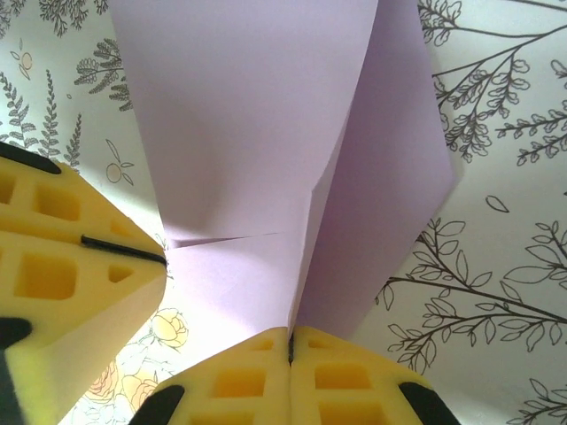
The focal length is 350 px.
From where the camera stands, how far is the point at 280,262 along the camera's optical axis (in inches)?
4.26

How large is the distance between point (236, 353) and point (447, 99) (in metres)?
0.08

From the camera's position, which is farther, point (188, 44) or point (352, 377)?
point (188, 44)

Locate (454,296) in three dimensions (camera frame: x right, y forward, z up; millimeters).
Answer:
(43, 89, -22)

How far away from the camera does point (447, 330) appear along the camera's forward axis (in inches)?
3.55

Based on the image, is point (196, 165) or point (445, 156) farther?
point (196, 165)

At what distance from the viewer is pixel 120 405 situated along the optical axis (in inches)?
6.01

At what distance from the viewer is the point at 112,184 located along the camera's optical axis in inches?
5.49

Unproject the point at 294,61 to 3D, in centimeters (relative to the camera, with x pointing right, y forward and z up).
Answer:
(0.2, 9.9, 4.3)

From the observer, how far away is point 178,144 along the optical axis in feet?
0.40

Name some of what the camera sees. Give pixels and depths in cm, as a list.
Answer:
- paper (239, 283): 11.6 cm
- sheet (248, 133): 10.9 cm

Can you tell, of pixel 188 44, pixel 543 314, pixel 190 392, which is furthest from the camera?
pixel 188 44

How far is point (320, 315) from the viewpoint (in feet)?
0.34

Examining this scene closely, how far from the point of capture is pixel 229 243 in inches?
4.58

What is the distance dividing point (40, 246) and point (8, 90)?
5.59 inches

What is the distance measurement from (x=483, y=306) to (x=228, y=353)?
0.06 metres

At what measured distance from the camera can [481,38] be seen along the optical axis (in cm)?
8.0
